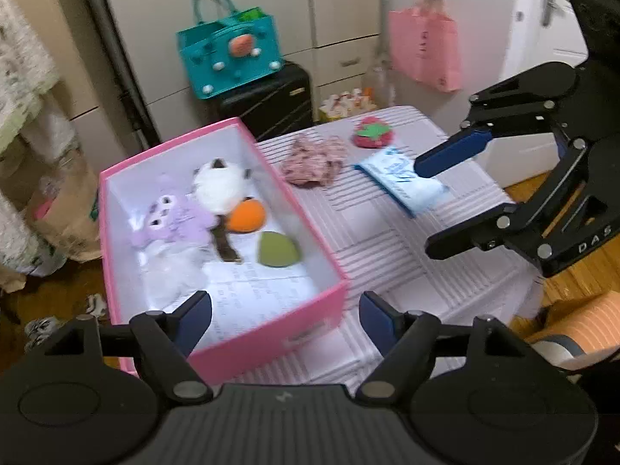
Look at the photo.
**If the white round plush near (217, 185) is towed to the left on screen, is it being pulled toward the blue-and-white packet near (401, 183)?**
No

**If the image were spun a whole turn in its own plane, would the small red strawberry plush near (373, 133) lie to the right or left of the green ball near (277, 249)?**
Right

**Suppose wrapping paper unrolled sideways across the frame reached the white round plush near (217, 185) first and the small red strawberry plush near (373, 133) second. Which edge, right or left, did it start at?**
Left

